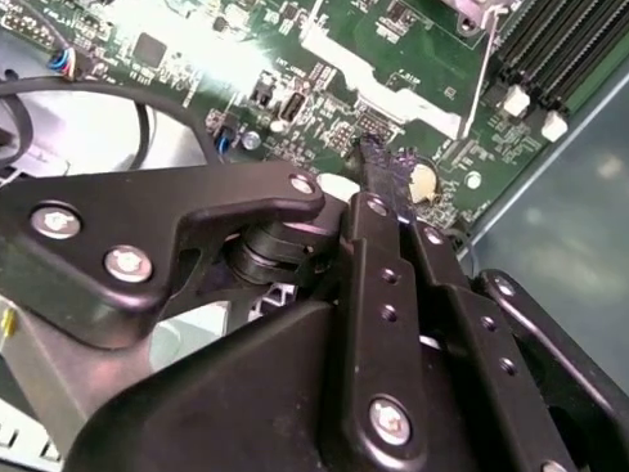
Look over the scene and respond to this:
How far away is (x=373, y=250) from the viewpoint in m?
0.100

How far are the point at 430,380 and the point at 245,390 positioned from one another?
0.034 m

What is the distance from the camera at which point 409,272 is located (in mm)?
100

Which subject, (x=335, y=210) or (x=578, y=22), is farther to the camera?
(x=578, y=22)

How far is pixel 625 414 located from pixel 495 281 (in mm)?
39

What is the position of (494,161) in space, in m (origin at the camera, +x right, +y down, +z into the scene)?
(0.081, -0.033, 0.224)

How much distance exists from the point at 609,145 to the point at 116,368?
19.1cm

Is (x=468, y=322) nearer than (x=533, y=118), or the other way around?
(x=468, y=322)

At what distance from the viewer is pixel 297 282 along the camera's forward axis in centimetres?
11.6

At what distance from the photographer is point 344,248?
10.5cm

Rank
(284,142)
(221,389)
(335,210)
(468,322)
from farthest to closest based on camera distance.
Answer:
1. (284,142)
2. (335,210)
3. (468,322)
4. (221,389)

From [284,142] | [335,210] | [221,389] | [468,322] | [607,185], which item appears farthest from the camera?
[284,142]

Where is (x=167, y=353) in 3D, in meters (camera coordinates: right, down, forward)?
(-0.049, 0.039, 0.176)

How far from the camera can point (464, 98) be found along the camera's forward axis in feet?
0.681

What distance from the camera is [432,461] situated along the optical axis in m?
0.070

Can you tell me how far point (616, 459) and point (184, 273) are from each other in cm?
8.2

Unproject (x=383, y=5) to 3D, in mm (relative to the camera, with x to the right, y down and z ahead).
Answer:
(26, -87, 188)

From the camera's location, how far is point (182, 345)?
174mm

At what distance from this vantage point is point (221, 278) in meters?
0.109

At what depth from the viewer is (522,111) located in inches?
7.72

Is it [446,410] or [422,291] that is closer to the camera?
[446,410]

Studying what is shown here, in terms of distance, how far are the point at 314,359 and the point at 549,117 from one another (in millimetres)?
166

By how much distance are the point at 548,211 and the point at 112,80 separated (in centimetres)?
18.5
